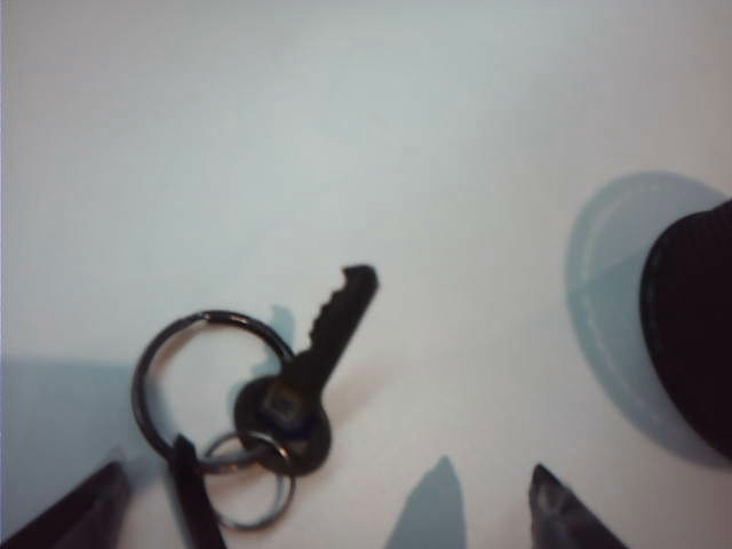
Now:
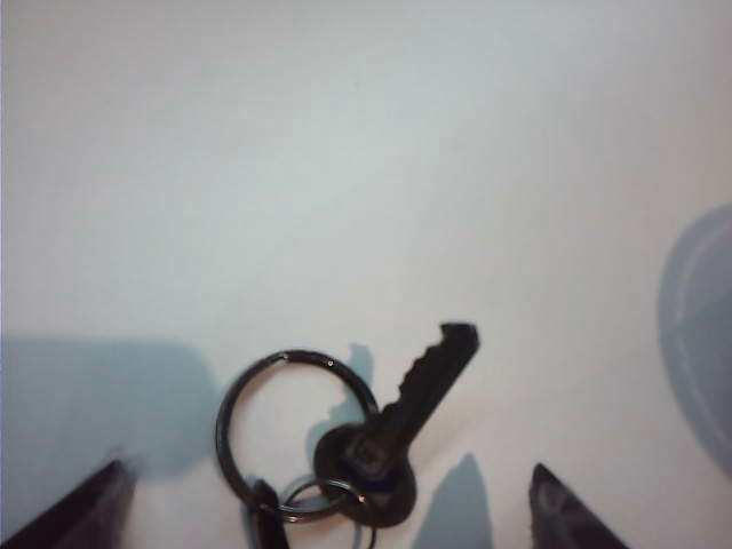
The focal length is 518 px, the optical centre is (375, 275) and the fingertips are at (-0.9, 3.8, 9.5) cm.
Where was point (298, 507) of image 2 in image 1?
[217, 458]
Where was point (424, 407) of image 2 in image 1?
[333, 351]
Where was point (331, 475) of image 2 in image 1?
[250, 428]
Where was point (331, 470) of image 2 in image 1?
[251, 424]
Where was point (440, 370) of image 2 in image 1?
[346, 315]
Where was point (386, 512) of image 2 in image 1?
[303, 460]
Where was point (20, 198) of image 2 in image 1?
out of view
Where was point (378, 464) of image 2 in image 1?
[293, 412]
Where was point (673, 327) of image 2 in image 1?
[579, 286]
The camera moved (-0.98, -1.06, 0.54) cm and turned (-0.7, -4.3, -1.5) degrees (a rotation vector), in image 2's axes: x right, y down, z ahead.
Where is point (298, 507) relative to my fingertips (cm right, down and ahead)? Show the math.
Same point in image 1: (217, 458)
Lens distortion: small
With the camera's turn undone = (217, 458) rotated by (0.7, 4.3, 1.5) degrees = (255, 444)
Parallax in y = 444 - 507 = -63 px
Pixels from centre = 444 - 275 = 169 px
Depth = (focal length * move down - pixels from centre * move ahead) / parallax = (518 * (-1.06) - 169 * 0.54) / (-63) = (-549.08 - 91.26) / (-63) = -640.34 / (-63) = 10.2 cm
Right of the camera = (x - centre x) * depth / focal length = (298 - 375) * 10.2 / 518 = -1.5 cm
Down from the camera = (y - centre y) * depth / focal length = (507 - 275) * 10.2 / 518 = 4.6 cm
Offset = (right, down, depth) - fingertips = (-1.5, 4.6, 10.2) - (-0.9, 3.8, 9.5) = (-0.6, 0.8, 0.7) cm
Between the fingers? maybe
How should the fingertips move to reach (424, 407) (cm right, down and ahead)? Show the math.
Same point in image 1: (333, 351)
Lens distortion: small
With the camera's turn undone = (333, 351) rotated by (0.7, 4.3, 1.5) degrees = (370, 344)
Parallax in y = 344 - 407 = -63 px
Pixels from centre = 344 - 275 = 69 px
Depth = (focal length * move down - pixels from centre * move ahead) / parallax = (518 * (-1.06) - 69 * 0.54) / (-63) = (-549.08 - 37.26) / (-63) = -586.34 / (-63) = 9.3 cm
Right of the camera = (x - centre x) * depth / focal length = (424 - 375) * 9.3 / 518 = 0.9 cm
Down from the camera = (y - centre y) * depth / focal length = (407 - 275) * 9.3 / 518 = 2.4 cm
Offset = (right, down, depth) - fingertips = (0.9, 2.4, 9.3) - (-0.9, 3.8, 9.5) = (1.8, -1.4, -0.2) cm
Between the fingers? maybe
